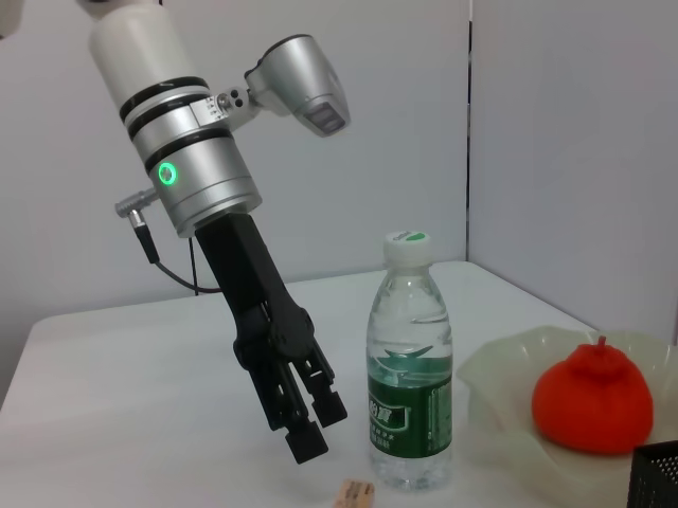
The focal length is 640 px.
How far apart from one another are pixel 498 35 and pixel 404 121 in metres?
0.161

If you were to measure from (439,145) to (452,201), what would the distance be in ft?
0.284

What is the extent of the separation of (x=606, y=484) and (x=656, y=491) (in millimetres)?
118

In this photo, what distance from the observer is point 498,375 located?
0.525 m

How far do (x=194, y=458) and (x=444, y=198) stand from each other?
563 mm

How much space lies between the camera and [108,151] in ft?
2.606

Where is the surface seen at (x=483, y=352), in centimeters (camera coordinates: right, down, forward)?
(11.2, 7.9, 52.3)

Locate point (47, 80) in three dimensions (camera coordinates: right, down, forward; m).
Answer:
(-0.347, -0.203, 0.753)

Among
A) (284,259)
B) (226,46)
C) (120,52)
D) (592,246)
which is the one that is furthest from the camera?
(284,259)

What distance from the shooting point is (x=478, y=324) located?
2.397 ft

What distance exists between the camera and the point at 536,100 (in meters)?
0.756

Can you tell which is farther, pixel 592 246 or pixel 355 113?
pixel 355 113

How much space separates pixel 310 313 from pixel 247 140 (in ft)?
0.796

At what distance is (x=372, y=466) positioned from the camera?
47.3cm

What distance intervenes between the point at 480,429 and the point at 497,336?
0.264 m

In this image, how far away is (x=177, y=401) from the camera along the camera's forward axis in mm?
587

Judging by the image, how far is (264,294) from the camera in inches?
15.59

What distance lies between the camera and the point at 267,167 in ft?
2.793

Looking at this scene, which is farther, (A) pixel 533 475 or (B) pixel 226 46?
(B) pixel 226 46

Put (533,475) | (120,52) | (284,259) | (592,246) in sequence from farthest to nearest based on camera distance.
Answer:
(284,259)
(592,246)
(533,475)
(120,52)

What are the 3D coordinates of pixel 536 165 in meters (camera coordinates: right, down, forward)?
(0.228, -0.108, 0.771)

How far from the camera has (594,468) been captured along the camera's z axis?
0.464m

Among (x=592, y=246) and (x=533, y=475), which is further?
(x=592, y=246)
